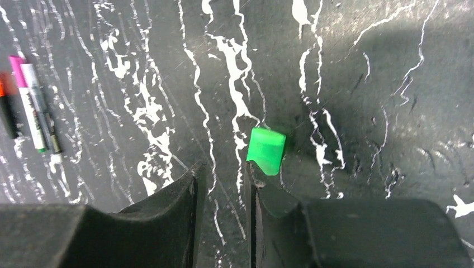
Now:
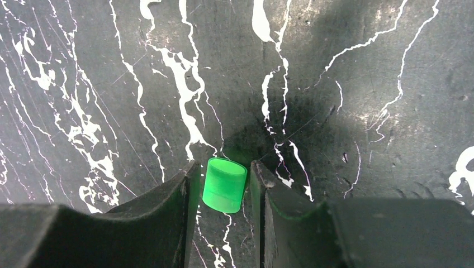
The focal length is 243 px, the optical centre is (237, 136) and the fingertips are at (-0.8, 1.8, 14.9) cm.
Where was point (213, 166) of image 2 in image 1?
[255, 135]
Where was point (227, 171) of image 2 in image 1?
[268, 137]
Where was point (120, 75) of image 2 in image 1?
[182, 61]
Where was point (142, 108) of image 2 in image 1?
[197, 88]
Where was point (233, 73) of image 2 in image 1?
[275, 53]
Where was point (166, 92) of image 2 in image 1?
[219, 73]
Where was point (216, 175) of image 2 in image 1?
[258, 142]
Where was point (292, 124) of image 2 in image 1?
[325, 94]
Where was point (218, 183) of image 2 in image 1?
[260, 148]
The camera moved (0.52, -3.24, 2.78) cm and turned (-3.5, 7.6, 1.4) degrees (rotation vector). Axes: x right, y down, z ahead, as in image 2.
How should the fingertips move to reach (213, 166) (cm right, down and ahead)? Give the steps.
In image 1: (255, 135)
Lens distortion: small
With the camera's turn undone = (255, 135) rotated by (3.5, -7.6, -1.4) degrees = (223, 120)
Disparity in y = 120 - 166 = -46 px
Pixels from centre = 120 - 136 = -16 px
Depth = (focal length * move down - pixels from centre * move ahead) / disparity = (243 * (-3.24) - (-16) * 2.78) / (-46) = (-787.32 - (-44.48)) / (-46) = -742.84 / (-46) = 16.1 cm
Right of the camera = (x - centre x) * depth / focal length = (213 - 237) * 16.1 / 243 = -1.6 cm
Down from the camera = (y - centre y) * depth / focal length = (166 - 136) * 16.1 / 243 = 2.0 cm
Offset = (right, down, depth) - fingertips = (-1.6, 2.0, 16.1) - (-0.8, 1.8, 14.9) = (-0.8, 0.2, 1.2) cm
Would closing now pinch that exact spot? maybe
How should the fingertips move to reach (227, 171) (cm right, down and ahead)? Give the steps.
In image 1: (268, 137)
Lens distortion: small
With the camera's turn undone = (268, 137) rotated by (3.5, -7.6, -1.4) degrees = (235, 122)
Disparity in y = 122 - 171 = -49 px
Pixels from centre = 122 - 136 = -14 px
Depth = (focal length * move down - pixels from centre * move ahead) / disparity = (243 * (-3.24) - (-14) * 2.78) / (-49) = (-787.32 - (-38.92)) / (-49) = -748.4 / (-49) = 15.3 cm
Right of the camera = (x - centre x) * depth / focal length = (227 - 237) * 15.3 / 243 = -0.6 cm
Down from the camera = (y - centre y) * depth / focal length = (171 - 136) * 15.3 / 243 = 2.2 cm
Offset = (right, down, depth) - fingertips = (-0.6, 2.2, 15.3) - (-0.8, 1.8, 14.9) = (0.2, 0.4, 0.4) cm
Would closing now pinch that exact spot? yes
